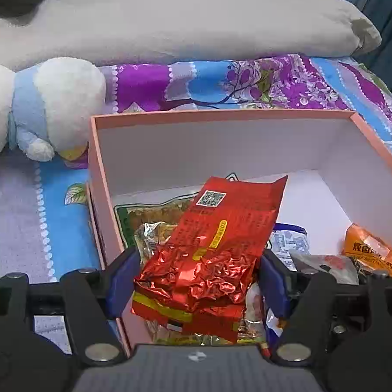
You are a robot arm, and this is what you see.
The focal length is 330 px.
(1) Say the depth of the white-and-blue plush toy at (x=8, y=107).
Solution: 28.6 centimeters
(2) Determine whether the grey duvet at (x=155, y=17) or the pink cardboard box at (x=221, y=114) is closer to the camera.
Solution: the pink cardboard box
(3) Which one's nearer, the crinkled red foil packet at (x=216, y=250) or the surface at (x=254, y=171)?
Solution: the crinkled red foil packet at (x=216, y=250)
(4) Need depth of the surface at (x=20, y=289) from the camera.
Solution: 8.3 centimeters
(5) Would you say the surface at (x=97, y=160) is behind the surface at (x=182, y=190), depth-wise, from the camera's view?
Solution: no
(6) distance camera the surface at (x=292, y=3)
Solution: 74.3 centimeters
